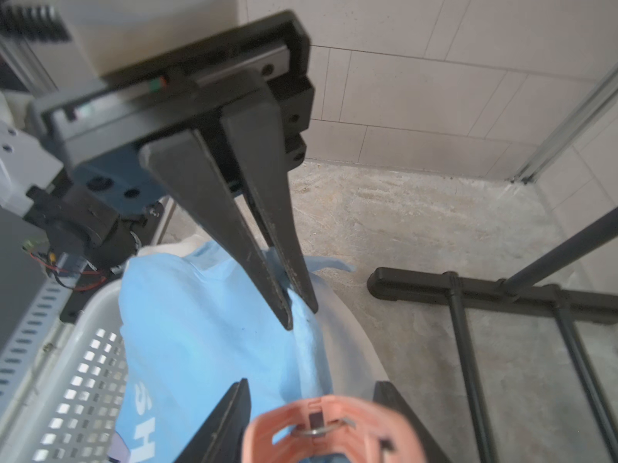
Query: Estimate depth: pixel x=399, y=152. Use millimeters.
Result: It's 598 mm away.
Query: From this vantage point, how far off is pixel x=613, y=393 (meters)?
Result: 0.35 m or so.
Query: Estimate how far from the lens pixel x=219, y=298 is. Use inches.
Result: Roughly 8 in.
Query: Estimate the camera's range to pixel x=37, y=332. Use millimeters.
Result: Maybe 330 mm.
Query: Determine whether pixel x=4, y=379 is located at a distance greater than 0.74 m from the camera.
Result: no
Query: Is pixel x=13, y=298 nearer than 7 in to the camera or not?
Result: no
